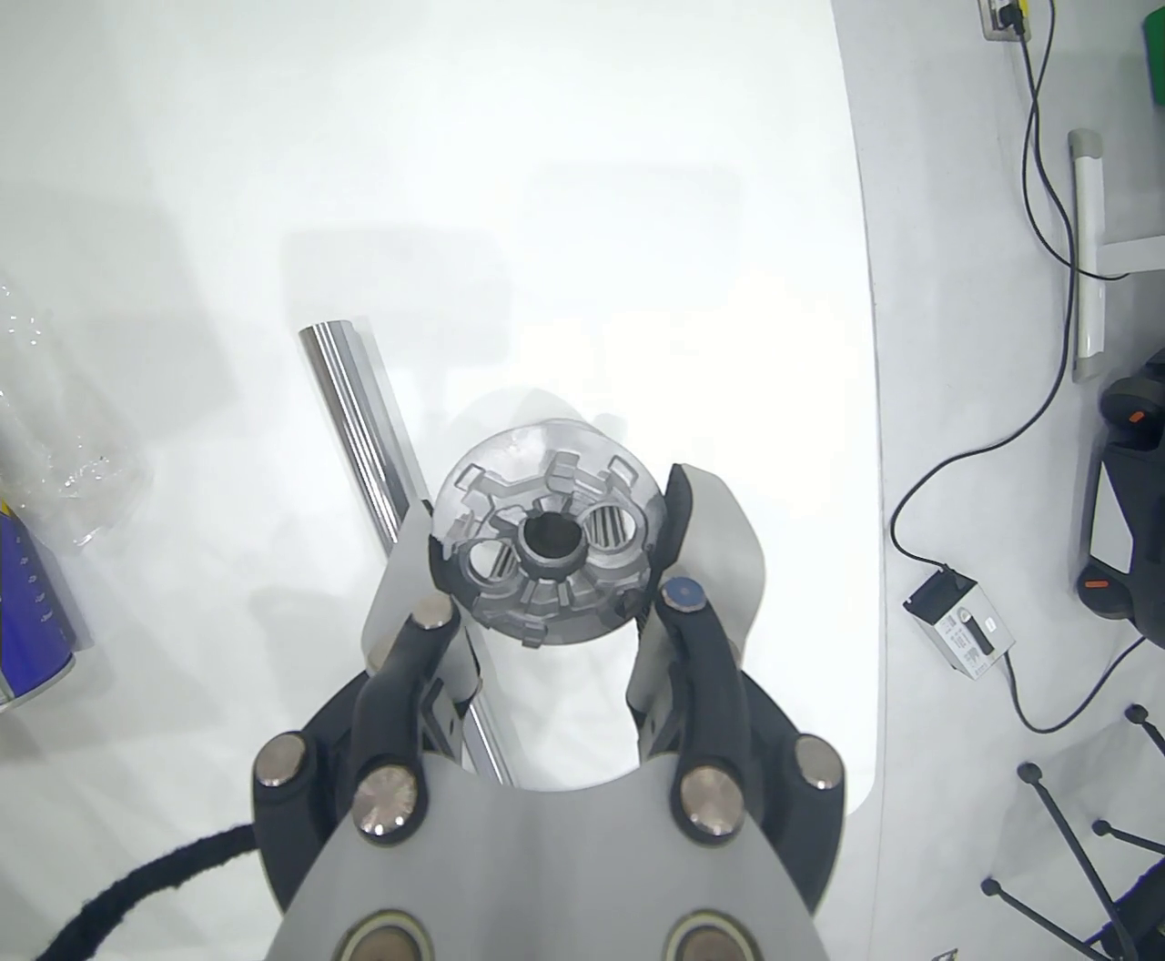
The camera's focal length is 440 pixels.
The small power adapter is approximately 13.5 cm in width.
Looking through the camera, the polished steel rod is about 14.0 cm away.
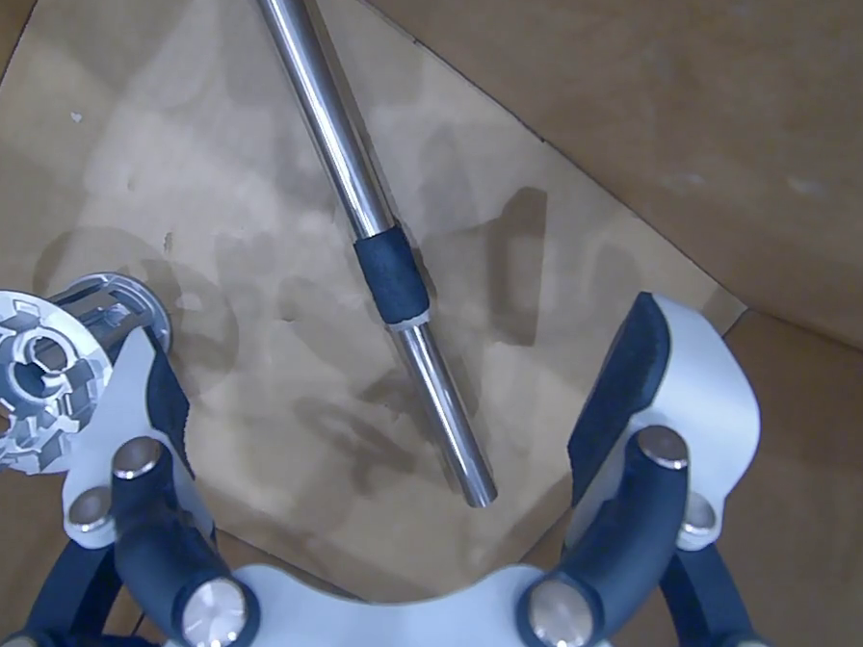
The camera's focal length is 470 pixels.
The black sleeve is approximately 1.9 cm in width.
Looking through the camera, the black sleeve is about 16.5 cm away.
